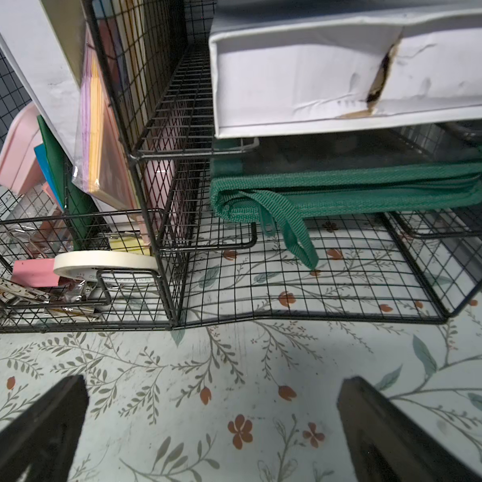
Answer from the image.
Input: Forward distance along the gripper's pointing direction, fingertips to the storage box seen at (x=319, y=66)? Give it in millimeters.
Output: 81
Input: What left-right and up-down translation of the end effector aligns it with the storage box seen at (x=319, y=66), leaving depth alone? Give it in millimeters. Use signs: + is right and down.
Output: [47, -98]
